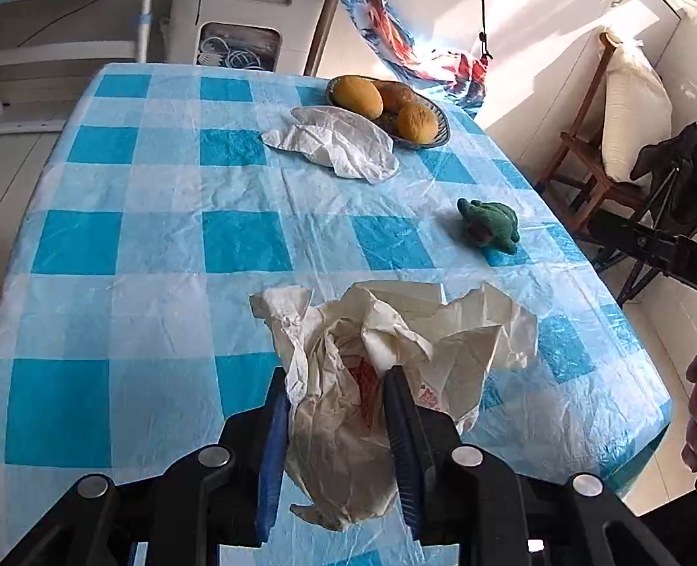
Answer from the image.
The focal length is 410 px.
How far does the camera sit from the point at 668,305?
1121 mm.

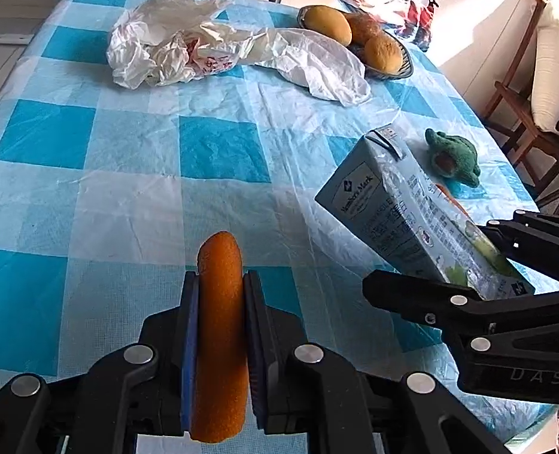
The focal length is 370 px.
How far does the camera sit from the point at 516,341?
106 mm.

